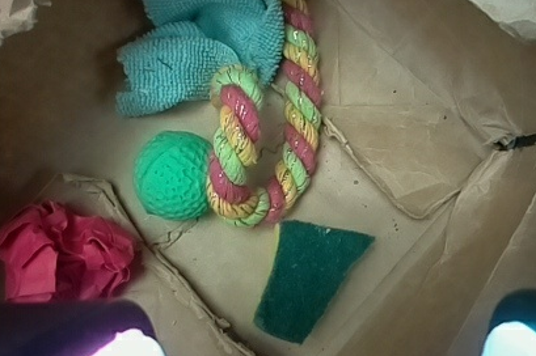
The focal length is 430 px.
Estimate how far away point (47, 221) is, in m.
0.179
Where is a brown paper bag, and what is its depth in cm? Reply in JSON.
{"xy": [460, 49], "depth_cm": 21.7}
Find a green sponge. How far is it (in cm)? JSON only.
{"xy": [315, 254], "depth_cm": 20.3}
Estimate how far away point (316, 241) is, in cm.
20.4
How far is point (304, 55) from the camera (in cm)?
21.6
